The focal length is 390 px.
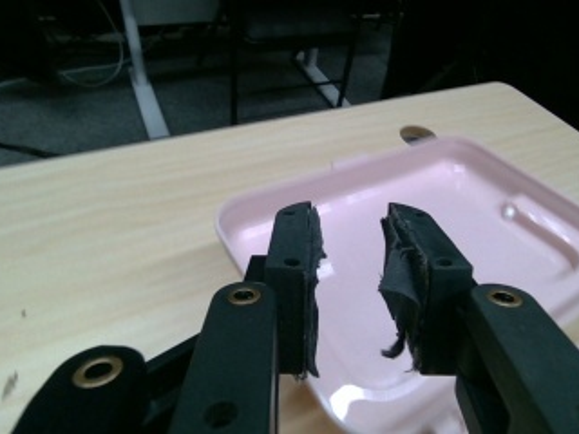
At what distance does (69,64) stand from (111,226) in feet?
5.597

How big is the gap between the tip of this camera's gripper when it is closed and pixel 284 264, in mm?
39

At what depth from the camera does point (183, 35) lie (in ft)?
6.063

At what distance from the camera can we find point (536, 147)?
49.6cm

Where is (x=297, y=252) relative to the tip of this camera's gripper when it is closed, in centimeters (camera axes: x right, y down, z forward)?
(-1.6, 0.0, -3.0)

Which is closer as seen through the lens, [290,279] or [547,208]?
[290,279]

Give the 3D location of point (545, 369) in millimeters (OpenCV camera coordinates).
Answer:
(34, 21, 50)

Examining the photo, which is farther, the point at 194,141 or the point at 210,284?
the point at 194,141

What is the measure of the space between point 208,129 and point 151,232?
4.023 ft

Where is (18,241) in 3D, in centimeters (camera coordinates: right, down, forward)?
(-21.7, 2.0, 32.9)

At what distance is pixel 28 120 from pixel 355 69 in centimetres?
142.5

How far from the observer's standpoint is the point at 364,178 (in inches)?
11.63

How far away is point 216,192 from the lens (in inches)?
15.18

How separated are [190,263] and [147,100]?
139.1cm

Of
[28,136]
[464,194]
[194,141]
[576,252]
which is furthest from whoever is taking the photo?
[28,136]

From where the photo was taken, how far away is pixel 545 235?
258mm

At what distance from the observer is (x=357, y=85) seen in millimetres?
1862

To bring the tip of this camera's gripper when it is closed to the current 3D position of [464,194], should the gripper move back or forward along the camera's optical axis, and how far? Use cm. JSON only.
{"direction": "forward", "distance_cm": 18.8}

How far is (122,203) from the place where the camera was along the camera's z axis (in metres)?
0.365

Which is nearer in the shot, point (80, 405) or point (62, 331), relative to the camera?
point (80, 405)

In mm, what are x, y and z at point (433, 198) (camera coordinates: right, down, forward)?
(112, -15, 298)

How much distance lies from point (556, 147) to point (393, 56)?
3.604 feet

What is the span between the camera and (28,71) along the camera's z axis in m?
1.381

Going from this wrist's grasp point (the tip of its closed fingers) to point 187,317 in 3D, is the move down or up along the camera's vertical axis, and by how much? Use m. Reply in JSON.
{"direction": "down", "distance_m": 0.067}

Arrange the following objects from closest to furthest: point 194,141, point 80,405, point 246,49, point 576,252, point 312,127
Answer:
point 80,405, point 576,252, point 194,141, point 312,127, point 246,49

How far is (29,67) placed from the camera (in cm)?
136.3

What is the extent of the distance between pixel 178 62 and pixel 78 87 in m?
0.436
